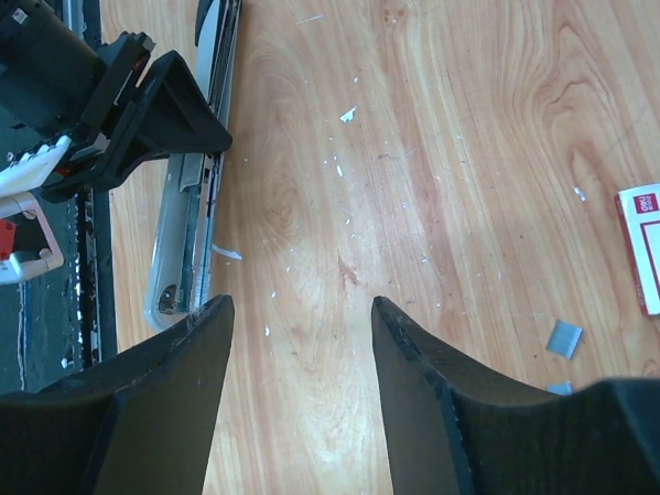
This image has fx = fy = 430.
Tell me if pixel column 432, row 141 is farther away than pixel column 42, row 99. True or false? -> true
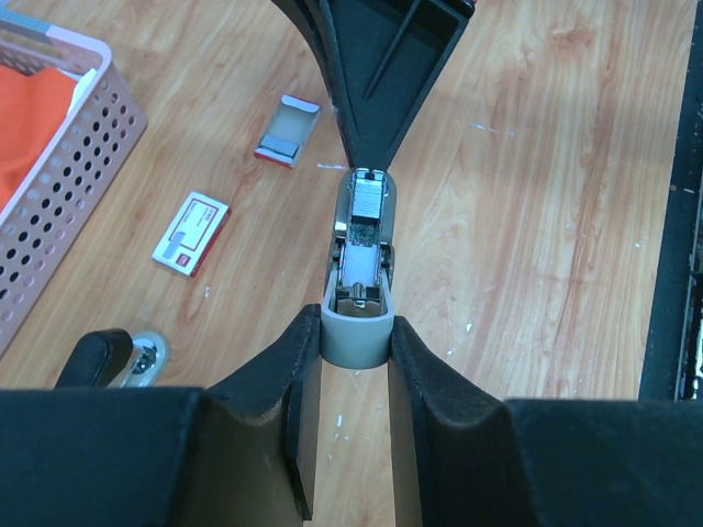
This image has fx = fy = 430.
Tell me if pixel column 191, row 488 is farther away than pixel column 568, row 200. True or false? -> false
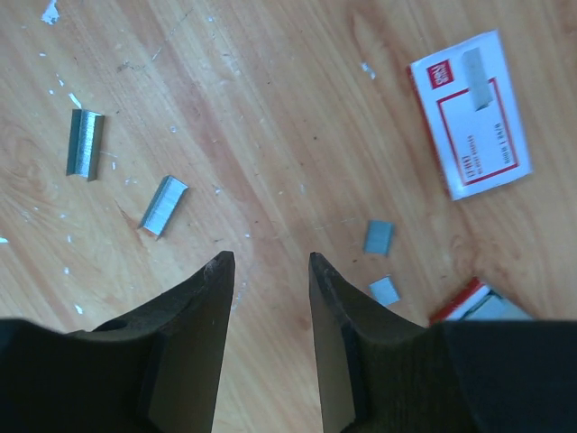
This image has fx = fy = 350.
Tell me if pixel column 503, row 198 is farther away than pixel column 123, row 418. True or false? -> true
